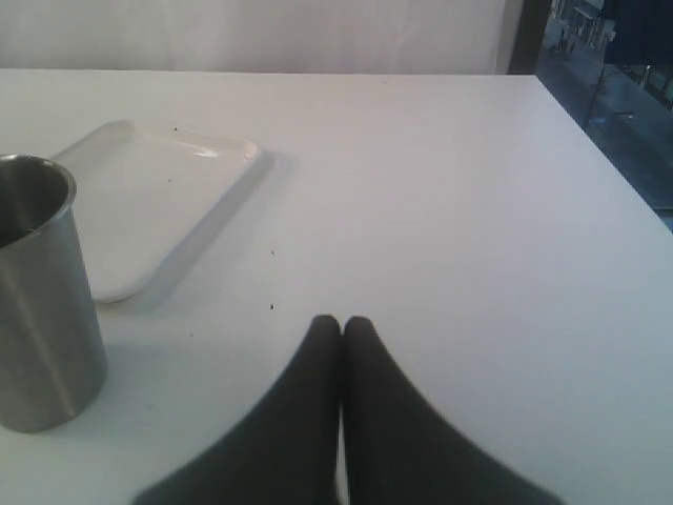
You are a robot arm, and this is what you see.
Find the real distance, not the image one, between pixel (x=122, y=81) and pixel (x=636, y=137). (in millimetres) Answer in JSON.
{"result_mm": 2257}
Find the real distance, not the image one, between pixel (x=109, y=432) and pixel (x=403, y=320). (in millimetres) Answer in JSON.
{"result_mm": 186}
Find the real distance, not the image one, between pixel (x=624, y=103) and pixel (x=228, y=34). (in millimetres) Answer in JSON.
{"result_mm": 2445}
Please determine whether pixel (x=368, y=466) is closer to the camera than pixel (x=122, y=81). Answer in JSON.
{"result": true}
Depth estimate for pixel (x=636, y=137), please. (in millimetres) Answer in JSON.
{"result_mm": 2276}
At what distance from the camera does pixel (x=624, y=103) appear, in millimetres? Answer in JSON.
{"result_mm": 2568}
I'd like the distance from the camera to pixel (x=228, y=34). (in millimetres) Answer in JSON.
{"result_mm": 721}
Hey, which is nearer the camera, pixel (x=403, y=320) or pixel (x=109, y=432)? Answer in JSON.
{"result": "pixel (x=109, y=432)"}
